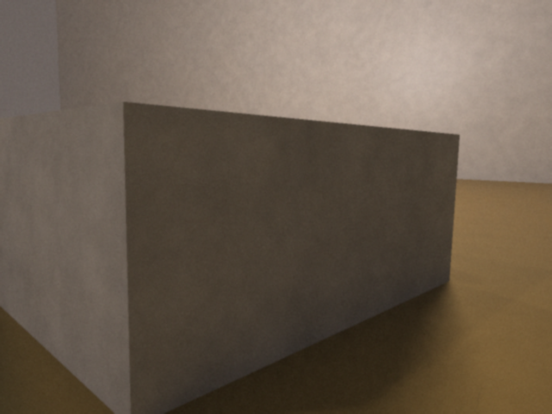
Query: I'm wondering how far the spot at pixel (165,254) is from the spot at pixel (19,292). (Unit: meters) Roughly is fine. Just the number.
Result: 0.20
Query: Could you check which is nearer to the camera, the spot at pixel (165,254) or the spot at pixel (19,292)?
Result: spot at pixel (165,254)
Query: So how far is the spot at pixel (216,396) from the spot at pixel (418,221) (meters)? Roughly is fine. Just the number.
Result: 0.27
Query: Could you tell me how far apart the spot at pixel (84,150) and the spot at pixel (137,261) really are (meters)? Roughly is fine. Just the number.
Result: 0.07
